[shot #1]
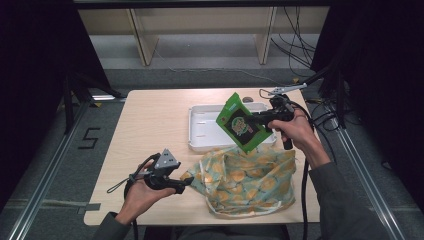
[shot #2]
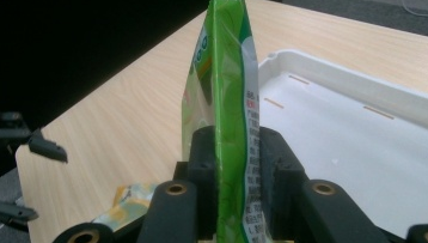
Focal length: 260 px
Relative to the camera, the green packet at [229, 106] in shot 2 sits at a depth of 0.085 m.
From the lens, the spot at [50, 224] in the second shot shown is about 0.361 m away.
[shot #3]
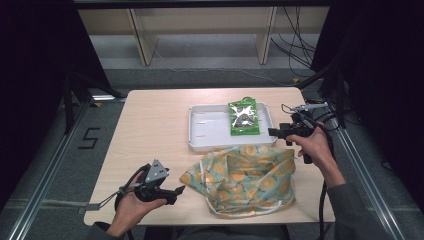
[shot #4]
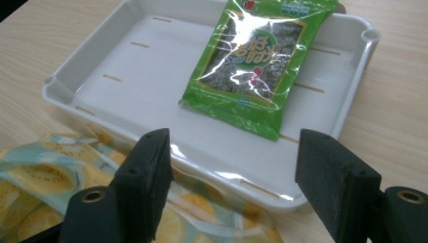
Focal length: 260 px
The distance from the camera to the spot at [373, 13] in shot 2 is 1.338 m.
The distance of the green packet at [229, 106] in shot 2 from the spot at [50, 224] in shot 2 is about 0.395 m.
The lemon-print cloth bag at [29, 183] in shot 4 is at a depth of 0.195 m.
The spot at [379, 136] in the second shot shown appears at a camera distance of 0.300 m.
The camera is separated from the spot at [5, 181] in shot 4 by 0.198 m.
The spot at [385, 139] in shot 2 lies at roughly 0.295 m from the camera.
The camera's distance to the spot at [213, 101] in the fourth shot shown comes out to 0.274 m.
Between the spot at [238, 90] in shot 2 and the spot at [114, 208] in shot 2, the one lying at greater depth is the spot at [114, 208] in shot 2.
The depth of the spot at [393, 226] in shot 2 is 0.241 m.
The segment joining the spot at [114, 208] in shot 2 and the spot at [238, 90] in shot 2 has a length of 0.300 m.
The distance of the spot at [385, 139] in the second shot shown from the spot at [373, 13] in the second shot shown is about 1.337 m.
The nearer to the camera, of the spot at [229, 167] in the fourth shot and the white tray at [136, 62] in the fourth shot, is the spot at [229, 167] in the fourth shot.
